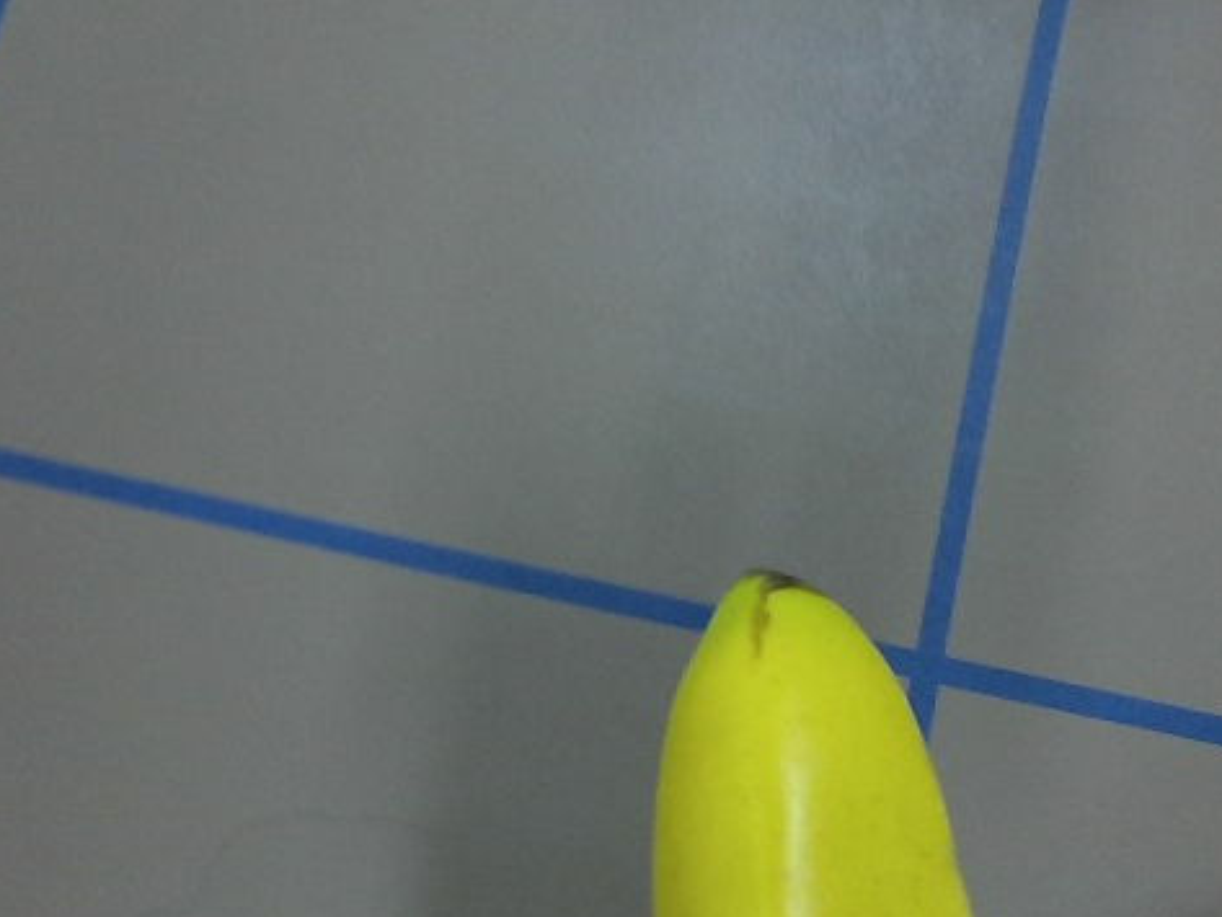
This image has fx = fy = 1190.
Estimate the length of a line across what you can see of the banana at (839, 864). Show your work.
Actual span ≈ 4.0 cm
Opposite edges: (654, 864), (957, 864)
Span in the image = 957 − 654 = 303 px
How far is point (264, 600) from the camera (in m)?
0.426
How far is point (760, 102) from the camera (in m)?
0.450
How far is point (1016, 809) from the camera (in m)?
0.408
